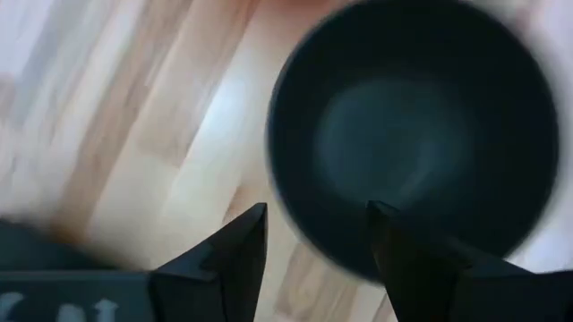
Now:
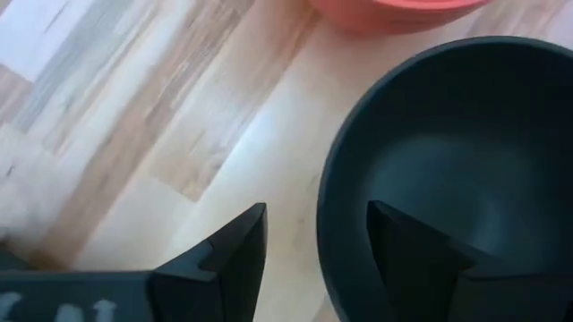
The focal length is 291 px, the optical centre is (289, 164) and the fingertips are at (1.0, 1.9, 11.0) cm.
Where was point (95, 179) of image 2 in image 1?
[89, 160]
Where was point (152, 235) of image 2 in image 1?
[146, 203]
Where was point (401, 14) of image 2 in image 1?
out of view
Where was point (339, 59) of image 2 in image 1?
[291, 19]
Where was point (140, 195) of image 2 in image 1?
[130, 168]
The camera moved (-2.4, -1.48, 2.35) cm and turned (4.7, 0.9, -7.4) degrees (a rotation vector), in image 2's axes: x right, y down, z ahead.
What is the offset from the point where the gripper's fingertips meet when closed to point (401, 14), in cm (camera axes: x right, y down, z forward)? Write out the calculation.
Match in image 1: out of view, so can't triangulate
Estimated depth ≈ 12.7 cm
Right of the camera = (x - centre x) * depth / focal length = (401 - 289) * 12.7 / 291 = 4.9 cm
Down from the camera = (y - centre y) * depth / focal length = (14 - 164) * 12.7 / 291 = -6.5 cm
From the fingertips = (right, down, depth) - fingertips = (4.9, -6.5, 12.7) - (1.0, 1.9, 11.0) = (3.9, -8.4, 1.7) cm
Between the fingers? no
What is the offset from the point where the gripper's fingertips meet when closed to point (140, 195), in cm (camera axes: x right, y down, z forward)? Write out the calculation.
Match in image 1: (130, 168)
Lens distortion: small
Without the rotation = (130, 168) rotated by (-4.7, -0.9, 7.4) degrees = (123, 171)
Parallax in y = 171 - 195 = -24 px
Pixels from centre = 171 - 164 = 7 px
Depth = (focal length * move down - pixels from centre * move ahead) / parallax = (291 * (-1.48) - 7 * 2.35) / (-24) = (-430.68 - 16.45) / (-24) = -447.13 / (-24) = 18.6 cm
Right of the camera = (x - centre x) * depth / focal length = (140 - 289) * 18.6 / 291 = -9.5 cm
Down from the camera = (y - centre y) * depth / focal length = (195 - 164) * 18.6 / 291 = 2.0 cm
From the fingertips = (right, down, depth) - fingertips = (-9.5, 2.0, 18.6) - (1.0, 1.9, 11.0) = (-10.5, 0.1, 7.6) cm
Between the fingers? no
